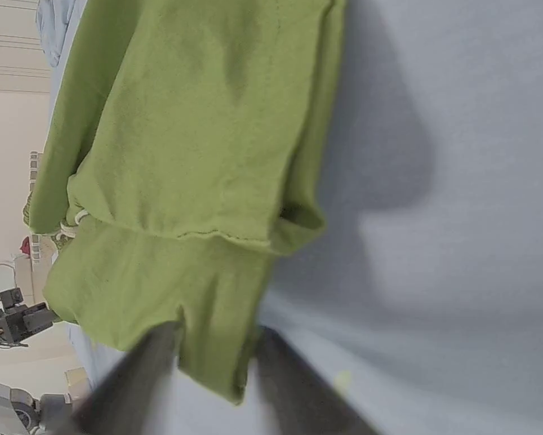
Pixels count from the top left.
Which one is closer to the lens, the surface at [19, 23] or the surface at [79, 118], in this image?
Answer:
The nearer one is the surface at [79, 118].
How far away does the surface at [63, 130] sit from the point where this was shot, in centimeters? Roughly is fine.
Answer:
I'd say 21 cm.
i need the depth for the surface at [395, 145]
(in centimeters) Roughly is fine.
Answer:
About 7 cm.
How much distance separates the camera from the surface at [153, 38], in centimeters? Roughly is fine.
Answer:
The surface at [153, 38] sits about 11 cm away.
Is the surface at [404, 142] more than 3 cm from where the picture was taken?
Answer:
Yep.
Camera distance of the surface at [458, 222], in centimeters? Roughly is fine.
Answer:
Roughly 6 cm from the viewpoint.
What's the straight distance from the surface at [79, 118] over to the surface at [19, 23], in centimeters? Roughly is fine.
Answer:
I get 168 cm.
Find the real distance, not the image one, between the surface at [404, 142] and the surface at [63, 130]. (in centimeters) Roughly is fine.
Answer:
roughly 26 cm
